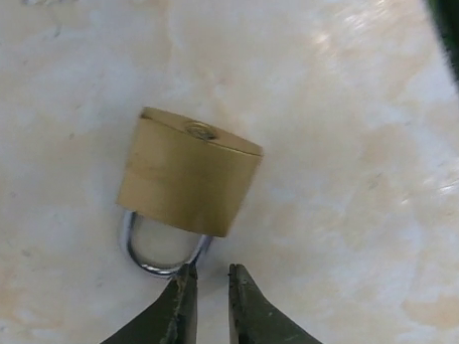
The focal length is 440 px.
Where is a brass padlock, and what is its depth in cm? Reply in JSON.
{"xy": [192, 164], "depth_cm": 12.4}
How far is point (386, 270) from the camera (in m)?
0.15
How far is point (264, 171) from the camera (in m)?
0.14
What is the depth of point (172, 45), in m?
0.13
